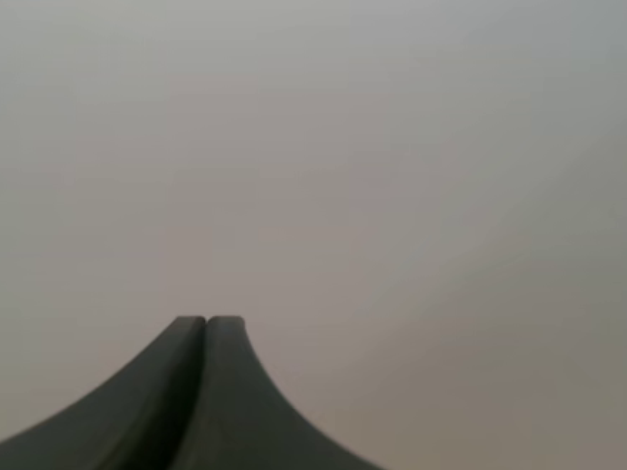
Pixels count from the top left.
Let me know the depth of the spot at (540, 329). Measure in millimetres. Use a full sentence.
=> In camera coordinates, the spot at (540, 329) has a depth of 484 mm.
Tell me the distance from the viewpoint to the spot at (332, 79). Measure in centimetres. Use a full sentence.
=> The spot at (332, 79) appears at a camera distance of 44 cm.
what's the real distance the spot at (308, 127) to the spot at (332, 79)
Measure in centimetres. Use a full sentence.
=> The spot at (332, 79) lies at a distance from the spot at (308, 127) of about 4 cm.
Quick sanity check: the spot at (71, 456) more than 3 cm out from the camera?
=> Yes
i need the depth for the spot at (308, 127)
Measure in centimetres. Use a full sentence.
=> The camera sees the spot at (308, 127) at a depth of 44 cm.
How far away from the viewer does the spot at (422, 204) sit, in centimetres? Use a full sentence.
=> From where the picture was taken, the spot at (422, 204) is about 46 cm away.
